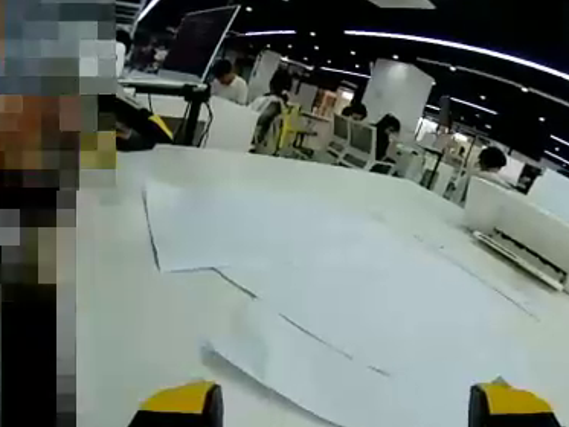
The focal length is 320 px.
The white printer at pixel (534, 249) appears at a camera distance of 61.9 centimetres.
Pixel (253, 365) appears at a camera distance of 20.3 centimetres.
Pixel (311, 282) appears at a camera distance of 32.3 centimetres.
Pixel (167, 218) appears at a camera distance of 37.3 centimetres.
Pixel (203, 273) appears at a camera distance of 29.1 centimetres.
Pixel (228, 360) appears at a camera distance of 20.1 centimetres.
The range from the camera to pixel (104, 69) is 32.7 centimetres.
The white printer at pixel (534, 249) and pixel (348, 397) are 72.2 centimetres apart.
